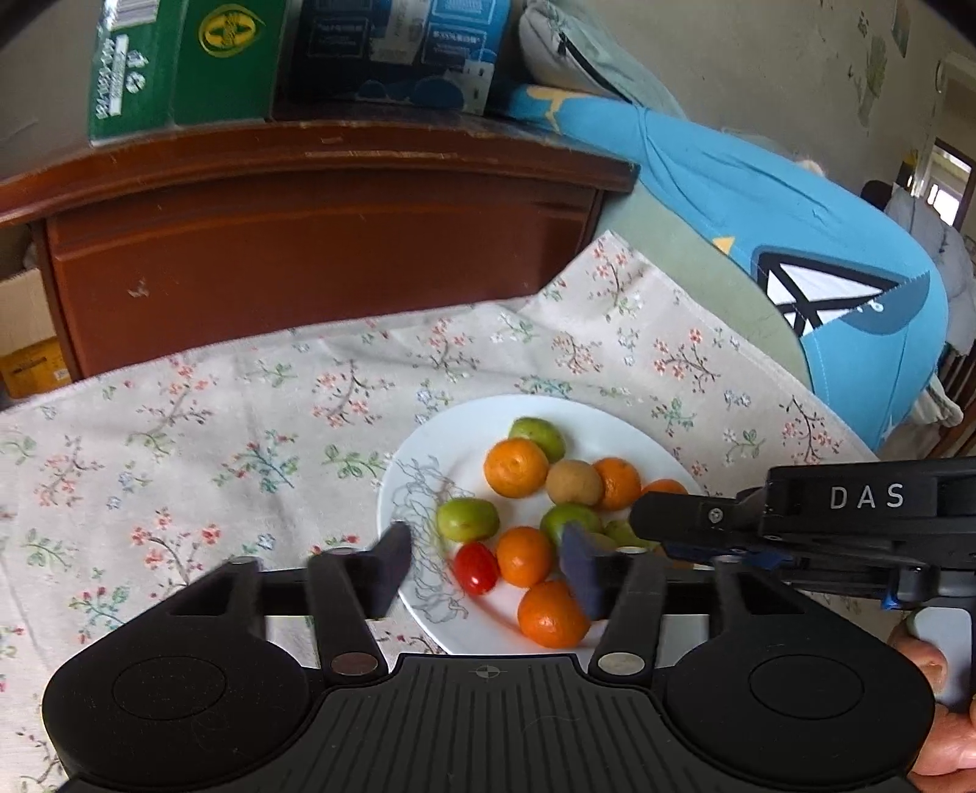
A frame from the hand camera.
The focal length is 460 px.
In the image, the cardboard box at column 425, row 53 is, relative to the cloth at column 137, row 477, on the right.
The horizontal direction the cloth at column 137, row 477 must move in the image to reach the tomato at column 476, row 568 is right.
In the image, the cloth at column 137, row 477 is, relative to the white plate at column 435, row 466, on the left.
